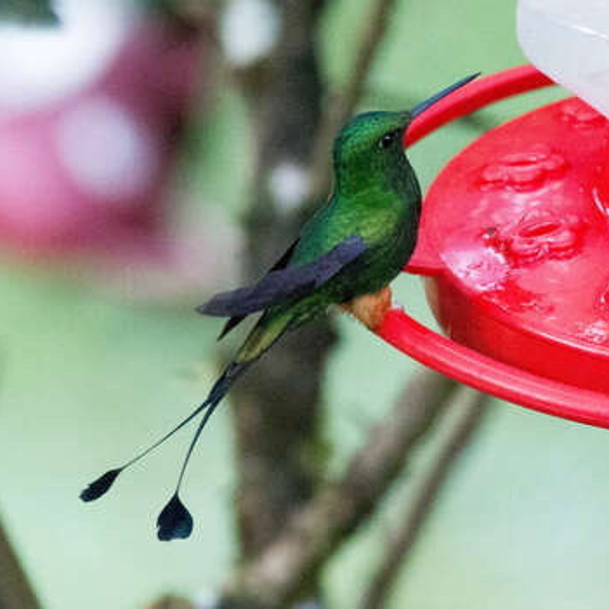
- the hummingbird seen at (316, 271) long side (metres): 0.096
- the flower-shaped feeding port seen at (536, 238) actual length (metres): 0.017
